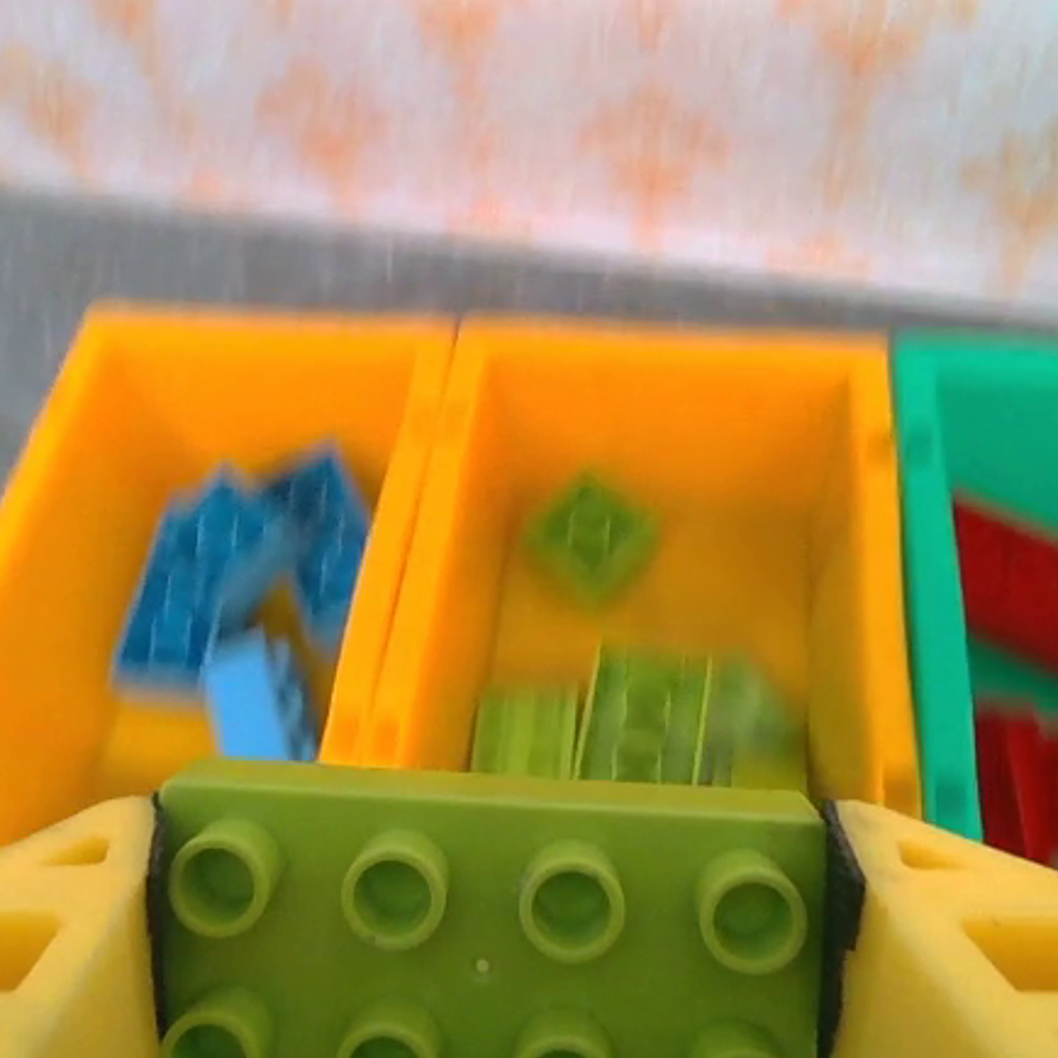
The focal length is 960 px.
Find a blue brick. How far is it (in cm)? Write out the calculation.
Pixel: (262, 715)
Edges: (211, 710), (304, 689)
Apparent size = √((304 − 211)² + (710 − 689)²) = 95 px
True size ≈ 2.7 cm
Depth = focal length × true size ÷ apparent size = 960 × 2.7 ÷ 95 = 27.3 cm
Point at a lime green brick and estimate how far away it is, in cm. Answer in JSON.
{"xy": [527, 727], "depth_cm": 27.3}
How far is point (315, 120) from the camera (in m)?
0.404
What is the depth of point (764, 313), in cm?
36.8
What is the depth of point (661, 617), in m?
0.306
